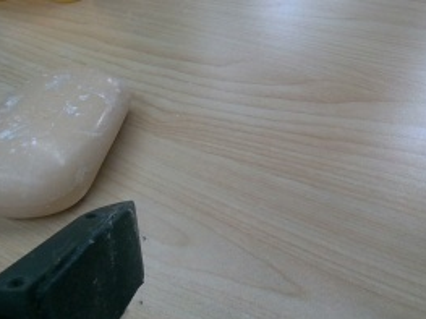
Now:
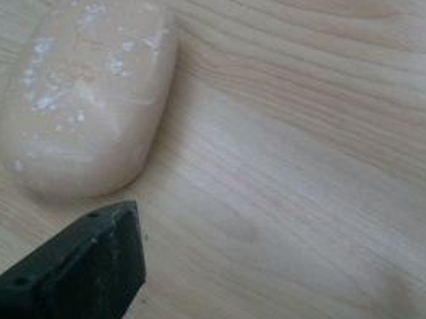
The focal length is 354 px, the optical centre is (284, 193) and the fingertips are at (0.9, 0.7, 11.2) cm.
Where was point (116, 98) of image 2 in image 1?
[67, 130]
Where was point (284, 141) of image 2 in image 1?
[218, 168]
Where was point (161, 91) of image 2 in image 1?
[109, 128]
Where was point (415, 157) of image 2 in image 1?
[334, 172]
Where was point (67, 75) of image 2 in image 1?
[28, 116]
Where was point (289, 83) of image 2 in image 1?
[224, 129]
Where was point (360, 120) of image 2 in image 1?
[284, 150]
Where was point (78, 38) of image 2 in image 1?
[43, 94]
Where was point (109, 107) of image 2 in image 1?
[60, 136]
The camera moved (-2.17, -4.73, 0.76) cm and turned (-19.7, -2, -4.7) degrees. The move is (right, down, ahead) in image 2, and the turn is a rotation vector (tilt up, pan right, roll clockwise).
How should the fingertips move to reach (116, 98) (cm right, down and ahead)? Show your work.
In image 1: (67, 130)
Lens distortion: small
With the camera's turn undone = (67, 130) rotated by (19.7, 2, 4.7) degrees = (66, -27)
Disparity in y = -27 − 98 = -125 px
Pixels from centre = -27 − 193 = -220 px
Depth = (focal length × move down − pixels from centre × move ahead) / disparity = (354 × (-4.73) − (-220) × 0.76) / (-125) = (-1674.42 − (-167.2)) / (-125) = -1507.22 / (-125) = 12.1 cm
Right of the camera = (x − centre x) × depth / focal length = (116 − 284) × 12.1 / 354 = -5.7 cm
Down from the camera = (y − centre y) × depth / focal length = (98 − 193) × 12.1 / 354 = -3.2 cm
From the fingertips = (right, down, depth) − fingertips = (-5.7, -3.2, 12.1) − (0.9, 0.7, 11.2) = (-6.6, -3.9, 0.9) cm
Between the fingers? no
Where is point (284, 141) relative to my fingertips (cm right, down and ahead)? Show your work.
In image 1: (218, 168)
Lens distortion: small
With the camera's turn undone = (218, 168) rotated by (19.7, 2, 4.7) degrees = (233, 32)
Disparity in y = 32 − 141 = -109 px
Pixels from centre = 32 − 193 = -161 px
Depth = (focal length × move down − pixels from centre × move ahead) / disparity = (354 × (-4.73) − (-161) × 0.76) / (-109) = (-1674.42 − (-122.36)) / (-109) = -1552.06 / (-109) = 14.2 cm
Right of the camera = (x − centre x) × depth / focal length = (284 − 284) × 14.2 / 354 = 0.0 cm
Down from the camera = (y − centre y) × depth / focal length = (141 − 193) × 14.2 / 354 = -2.1 cm
From the fingertips = (right, down, depth) − fingertips = (0.0, -2.1, 14.2) − (0.9, 0.7, 11.2) = (-0.9, -2.8, 3.0) cm
Between the fingers? no
